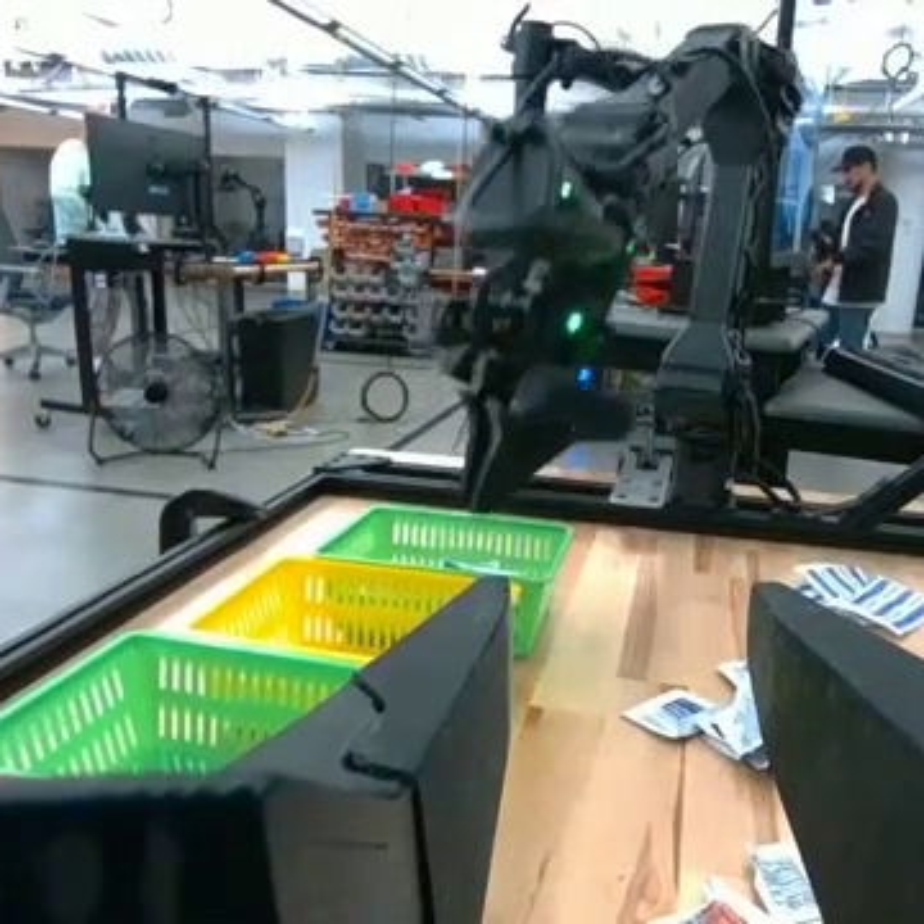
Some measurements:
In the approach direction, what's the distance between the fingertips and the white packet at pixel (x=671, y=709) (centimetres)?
About 28.7 centimetres, forward only.
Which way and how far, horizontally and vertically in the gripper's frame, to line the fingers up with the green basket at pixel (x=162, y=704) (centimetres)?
Move the gripper 19.9 centimetres to the left and 18.5 centimetres down.
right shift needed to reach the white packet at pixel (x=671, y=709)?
Yes
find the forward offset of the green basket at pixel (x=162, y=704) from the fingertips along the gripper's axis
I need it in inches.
It's 9.0 inches.
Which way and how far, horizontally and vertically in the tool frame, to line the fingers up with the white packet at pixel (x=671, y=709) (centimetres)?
The alignment correction needed for the white packet at pixel (x=671, y=709) in the tool frame is 4.9 centimetres to the right and 22.9 centimetres down.
